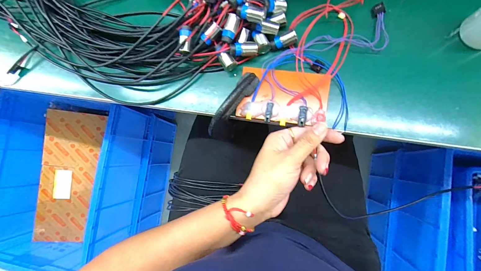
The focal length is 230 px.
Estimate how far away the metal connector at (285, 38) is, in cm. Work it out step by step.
Opposite edges: (271, 46), (297, 34)
Actual span ≈ 3.8 cm
Span in the image = √((297 - 271)² + (46 - 34)²) = 29 px
Distance from the camera = focal length × actual span / span in the image = 230 × 3.8 / 29 = 30.1 cm
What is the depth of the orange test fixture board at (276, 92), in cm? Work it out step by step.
Opposite edges: (236, 108), (325, 118)
Actual span ≈ 12.0 cm
Span in the image = √((325 - 236)² + (118 - 108)²) = 90 px
Distance from the camera = focal length × actual span / span in the image = 230 × 12.0 / 90 = 30.7 cm
